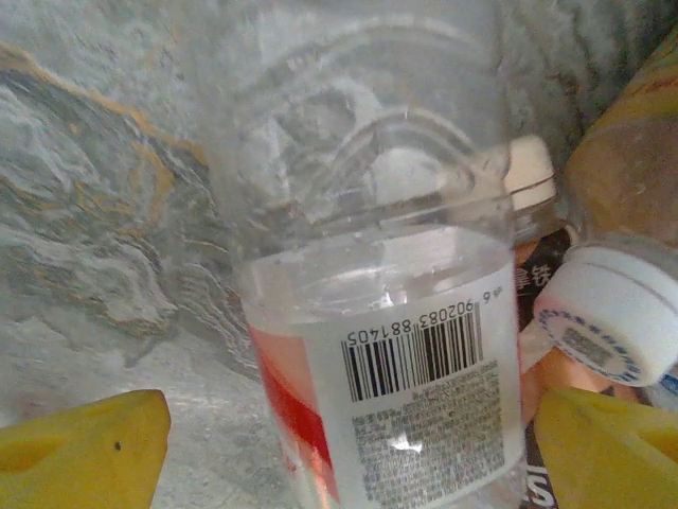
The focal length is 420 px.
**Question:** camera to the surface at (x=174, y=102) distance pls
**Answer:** 11.3 cm

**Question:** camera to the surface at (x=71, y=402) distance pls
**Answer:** 12.3 cm

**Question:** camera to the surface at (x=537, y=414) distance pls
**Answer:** 9.2 cm

